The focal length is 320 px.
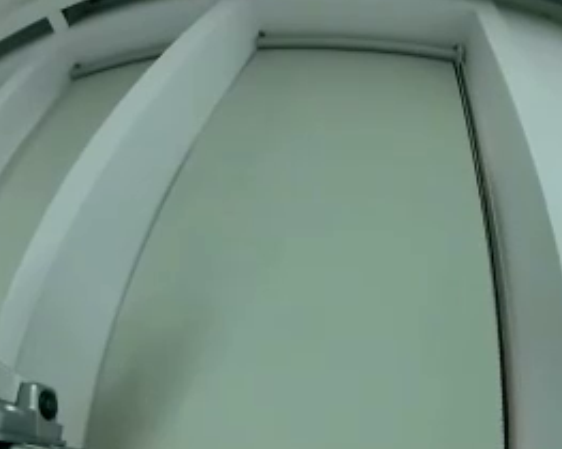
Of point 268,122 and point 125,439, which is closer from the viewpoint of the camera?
point 125,439

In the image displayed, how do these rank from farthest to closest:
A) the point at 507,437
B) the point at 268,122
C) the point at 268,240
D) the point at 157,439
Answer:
1. the point at 268,122
2. the point at 268,240
3. the point at 157,439
4. the point at 507,437

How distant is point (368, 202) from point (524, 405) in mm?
497

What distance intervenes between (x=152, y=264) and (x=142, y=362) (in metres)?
0.20

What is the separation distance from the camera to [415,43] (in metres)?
1.10

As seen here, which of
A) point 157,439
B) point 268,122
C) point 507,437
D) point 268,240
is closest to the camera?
point 507,437

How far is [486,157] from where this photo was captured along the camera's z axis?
0.72 m

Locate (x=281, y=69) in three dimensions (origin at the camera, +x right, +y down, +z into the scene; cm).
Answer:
(-1.9, -50.7, 111.5)

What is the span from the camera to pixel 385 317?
0.51m

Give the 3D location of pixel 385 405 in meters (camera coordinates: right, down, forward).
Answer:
(0.146, 0.266, 0.413)

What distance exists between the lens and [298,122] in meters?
0.90

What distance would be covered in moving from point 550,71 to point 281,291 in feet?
2.82

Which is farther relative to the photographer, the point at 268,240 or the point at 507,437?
the point at 268,240

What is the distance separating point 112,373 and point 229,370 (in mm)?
231

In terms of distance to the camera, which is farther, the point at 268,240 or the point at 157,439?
the point at 268,240

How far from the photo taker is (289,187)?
0.74 m

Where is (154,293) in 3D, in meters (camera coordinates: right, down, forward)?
(-0.245, 0.120, 0.635)

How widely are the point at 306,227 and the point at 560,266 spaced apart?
1.511 feet

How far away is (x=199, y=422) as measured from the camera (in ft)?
1.51

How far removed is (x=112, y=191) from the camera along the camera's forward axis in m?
0.64

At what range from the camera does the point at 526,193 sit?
0.47m

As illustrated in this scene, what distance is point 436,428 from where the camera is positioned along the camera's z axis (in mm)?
370

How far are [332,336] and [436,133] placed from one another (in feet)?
2.00
